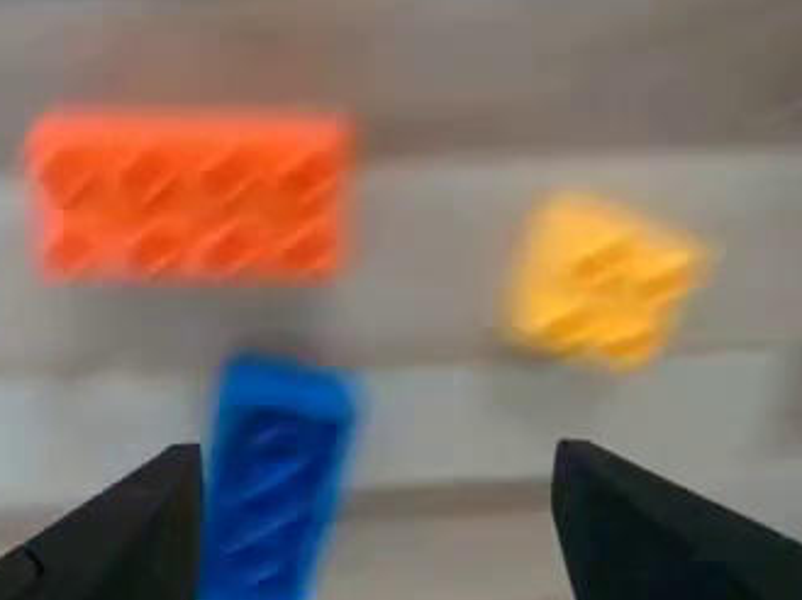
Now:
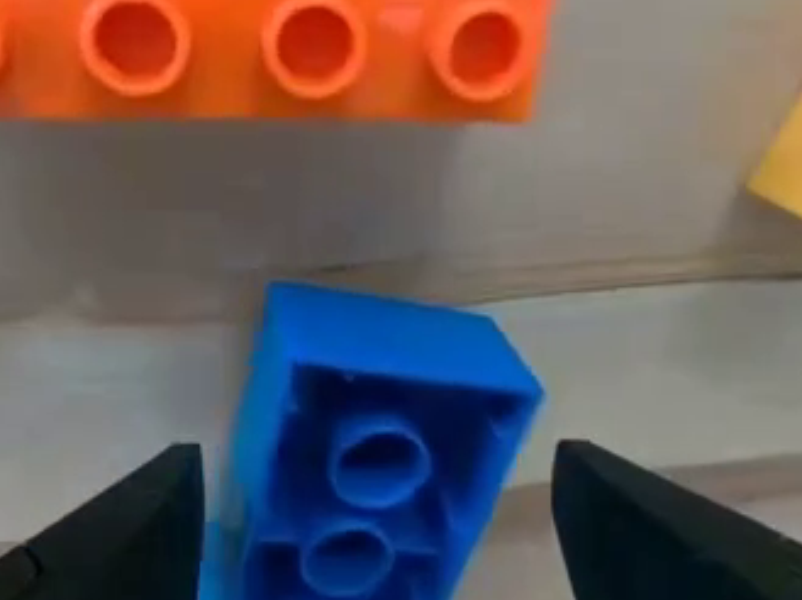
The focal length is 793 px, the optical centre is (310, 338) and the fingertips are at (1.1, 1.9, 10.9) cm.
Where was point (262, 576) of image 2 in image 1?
[219, 524]
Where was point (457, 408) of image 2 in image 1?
[308, 424]
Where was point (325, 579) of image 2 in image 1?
[249, 527]
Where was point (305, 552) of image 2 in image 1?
[237, 511]
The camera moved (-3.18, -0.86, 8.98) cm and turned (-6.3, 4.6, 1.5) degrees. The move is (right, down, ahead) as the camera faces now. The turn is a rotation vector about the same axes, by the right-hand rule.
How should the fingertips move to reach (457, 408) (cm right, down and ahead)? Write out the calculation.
Match in image 1: (308, 424)
Lens distortion: small
Corrected for the turn = (308, 424) rotated by (6.3, -4.6, -1.5) degrees = (245, 337)
Disparity in x = 245 − 457 = -212 px
Pixels from centre = 245 − 310 = -65 px
Depth = (focal length × move right − pixels from centre × move ahead) / disparity = (793 × (-3.18) − (-65) × 8.98) / (-212) = (-2521.74 − (-583.7)) / (-212) = -1938.04 / (-212) = 9.1 cm
Right of the camera = (x − centre x) × depth / focal length = (457 − 310) × 9.1 / 793 = 1.7 cm
Down from the camera = (y − centre y) × depth / focal length = (408 − 338) × 9.1 / 793 = 0.8 cm
Offset = (right, down, depth) − fingertips = (1.7, 0.8, 9.1) − (1.1, 1.9, 10.9) = (0.6, -1.1, -1.8) cm
Between the fingers? maybe
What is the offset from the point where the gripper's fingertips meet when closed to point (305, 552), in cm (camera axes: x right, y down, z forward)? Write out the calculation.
Match in image 1: (237, 511)
Lens distortion: small
Corrected for the turn = (237, 511) rotated by (6.3, -4.6, -1.5) degrees = (177, 425)
Disparity in x = 177 − 305 = -128 px
Pixels from centre = 177 − 310 = -133 px
Depth = (focal length × move right − pixels from centre × move ahead) / disparity = (793 × (-3.18) − (-133) × 8.98) / (-128) = (-2521.74 − (-1194.34)) / (-128) = -1327.4 / (-128) = 10.4 cm
Right of the camera = (x − centre x) × depth / focal length = (305 − 310) × 10.4 / 793 = -0.1 cm
Down from the camera = (y − centre y) × depth / focal length = (552 − 338) × 10.4 / 793 = 2.8 cm
Offset = (right, down, depth) − fingertips = (-0.1, 2.8, 10.4) − (1.1, 1.9, 10.9) = (-1.2, 0.9, -0.5) cm
Between the fingers? yes
